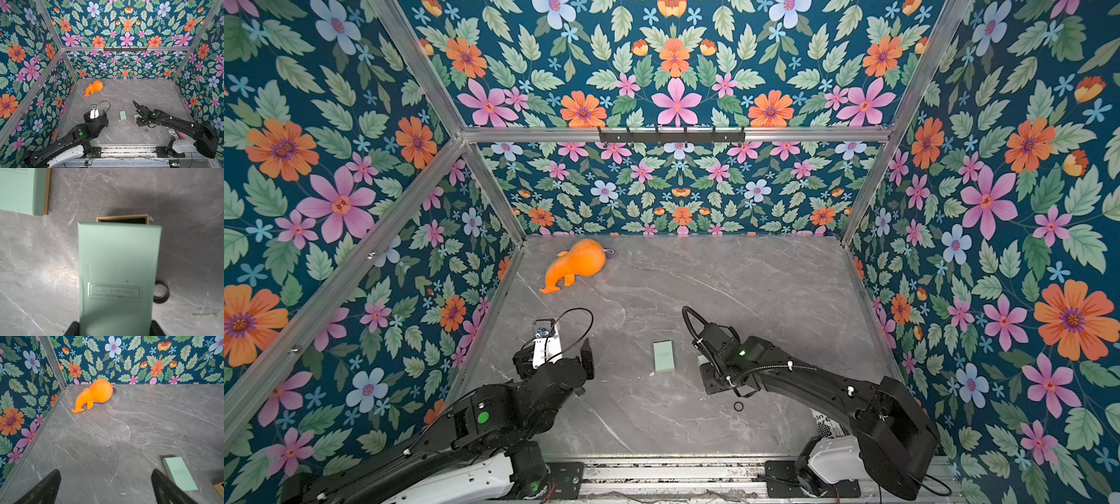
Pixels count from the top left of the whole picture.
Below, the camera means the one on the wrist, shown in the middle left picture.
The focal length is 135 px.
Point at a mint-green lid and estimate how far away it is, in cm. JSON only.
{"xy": [118, 270], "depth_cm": 8.1}
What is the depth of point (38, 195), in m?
0.133
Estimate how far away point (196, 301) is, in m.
0.150
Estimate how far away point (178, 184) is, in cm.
13.7
